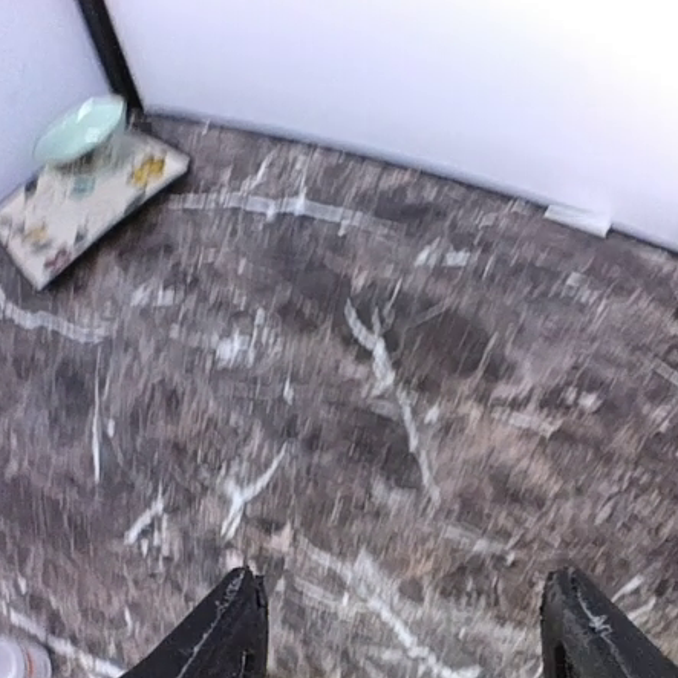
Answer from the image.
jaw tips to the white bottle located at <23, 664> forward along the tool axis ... 4.3 centimeters
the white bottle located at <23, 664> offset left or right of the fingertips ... 23.0 centimeters to the left
